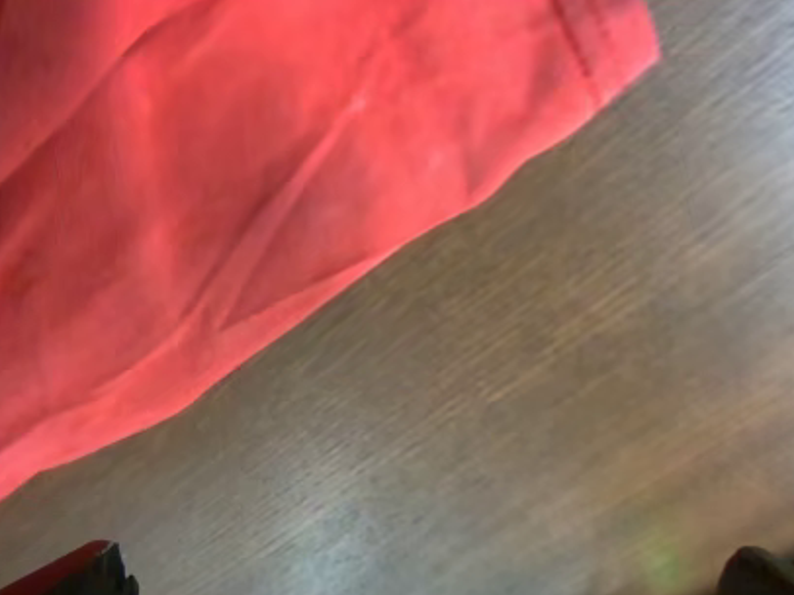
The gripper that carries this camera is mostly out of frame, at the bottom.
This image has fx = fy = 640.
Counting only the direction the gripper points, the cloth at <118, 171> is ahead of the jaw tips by 8.3 cm.
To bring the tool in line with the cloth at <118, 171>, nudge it left.
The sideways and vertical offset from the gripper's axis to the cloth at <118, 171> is 7.3 cm left and 4.6 cm up.
